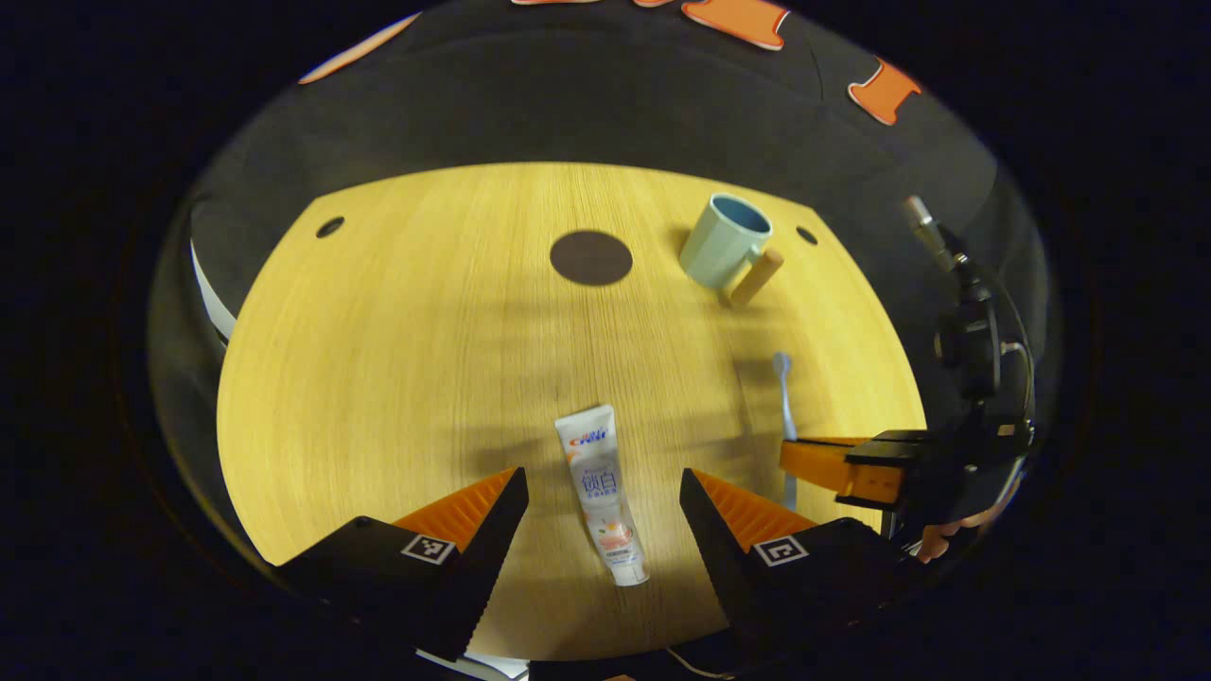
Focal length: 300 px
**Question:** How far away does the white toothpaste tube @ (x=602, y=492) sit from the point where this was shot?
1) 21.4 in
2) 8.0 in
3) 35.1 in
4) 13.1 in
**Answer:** 2) 8.0 in

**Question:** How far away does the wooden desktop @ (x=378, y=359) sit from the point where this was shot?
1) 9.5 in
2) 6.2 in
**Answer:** 1) 9.5 in

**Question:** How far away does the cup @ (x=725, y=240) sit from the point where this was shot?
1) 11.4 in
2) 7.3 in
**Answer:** 1) 11.4 in

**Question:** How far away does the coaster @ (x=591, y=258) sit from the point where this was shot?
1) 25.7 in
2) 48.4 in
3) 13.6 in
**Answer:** 3) 13.6 in

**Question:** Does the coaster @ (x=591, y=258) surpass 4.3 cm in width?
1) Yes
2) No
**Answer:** 1) Yes

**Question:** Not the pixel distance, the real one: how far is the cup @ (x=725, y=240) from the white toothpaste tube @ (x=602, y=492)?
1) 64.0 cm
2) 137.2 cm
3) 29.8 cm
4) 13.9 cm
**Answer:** 3) 29.8 cm

